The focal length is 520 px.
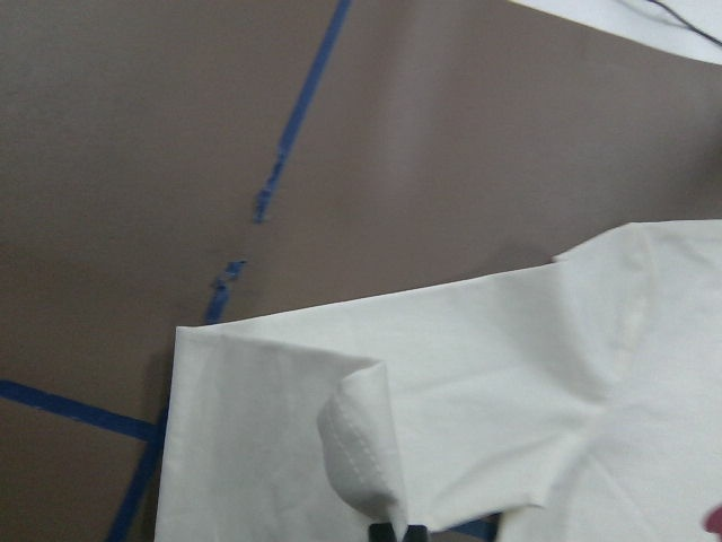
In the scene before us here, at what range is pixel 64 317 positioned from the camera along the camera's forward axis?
31.8 cm

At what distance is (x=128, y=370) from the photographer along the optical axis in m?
0.31

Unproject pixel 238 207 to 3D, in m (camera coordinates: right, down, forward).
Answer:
(-0.083, -0.045, 0.355)

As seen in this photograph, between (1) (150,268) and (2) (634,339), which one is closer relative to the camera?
(1) (150,268)

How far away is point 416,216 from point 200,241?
148mm

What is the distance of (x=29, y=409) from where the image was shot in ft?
0.98

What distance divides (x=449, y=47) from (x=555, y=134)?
0.358 feet

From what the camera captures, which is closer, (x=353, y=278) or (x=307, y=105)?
(x=353, y=278)

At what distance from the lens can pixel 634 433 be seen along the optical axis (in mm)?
338

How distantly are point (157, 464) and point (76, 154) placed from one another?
0.692ft

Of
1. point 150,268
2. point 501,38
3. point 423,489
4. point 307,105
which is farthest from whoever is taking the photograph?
point 501,38

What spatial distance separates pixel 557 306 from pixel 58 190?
1.123ft

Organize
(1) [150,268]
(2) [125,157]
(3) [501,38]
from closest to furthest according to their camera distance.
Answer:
(1) [150,268]
(2) [125,157]
(3) [501,38]

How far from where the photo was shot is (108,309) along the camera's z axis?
32.3 centimetres

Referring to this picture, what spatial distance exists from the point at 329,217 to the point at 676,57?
336 mm

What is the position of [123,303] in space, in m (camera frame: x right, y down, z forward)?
(-0.148, 0.018, 0.325)

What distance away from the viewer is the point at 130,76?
1.236 ft

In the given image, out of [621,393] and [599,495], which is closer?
[599,495]

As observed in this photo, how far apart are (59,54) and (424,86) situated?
10.55 inches

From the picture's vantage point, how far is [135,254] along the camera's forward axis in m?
0.34

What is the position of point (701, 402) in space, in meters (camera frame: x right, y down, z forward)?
(0.228, 0.086, 0.351)

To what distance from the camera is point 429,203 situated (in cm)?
37.3

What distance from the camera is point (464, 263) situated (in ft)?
1.19
